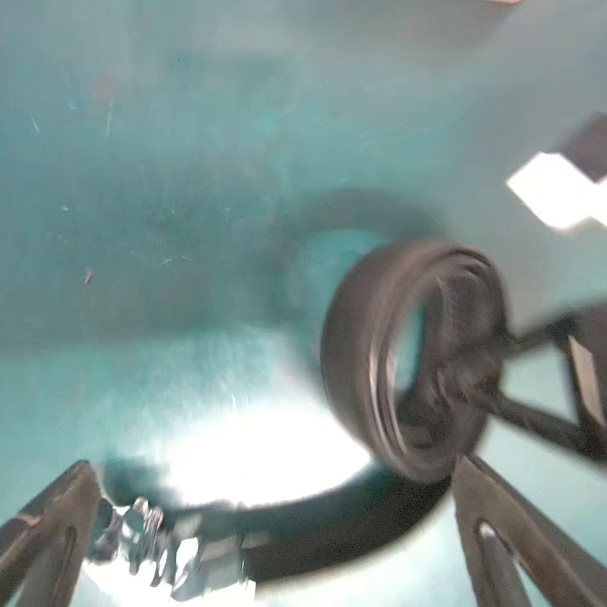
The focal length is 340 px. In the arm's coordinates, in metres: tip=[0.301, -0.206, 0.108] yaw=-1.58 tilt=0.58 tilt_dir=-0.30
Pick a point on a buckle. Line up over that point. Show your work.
Buckle: pixel (144, 531)
Going straight down, the gripper lands at: (231, 406)
Offset right in the image ≈ -0.046 m
Offset up in the image ≈ -0.060 m
Image right, in the arm's axes = (cos(yaw), sin(yaw)) = (cos(-1.58), sin(-1.58)) = (-0.009, -1.000)
Image up, in the arm's axes = (-sin(yaw), cos(yaw)) = (1.000, -0.009)
Move = offset right × image right + offset up × image up = -0.046 × (-0.009, -1.000) + (-0.060) × (1.000, -0.009) = (-0.060, 0.047) m
New position = tip + move = (0.301, -0.206) + (-0.060, 0.047) = (0.241, -0.159) m
Distance to move = √((-0.060)² + 0.047²) = 0.076 m
Lined up already (within 0.02 m)? 0.076 ≥ 0.02, so no
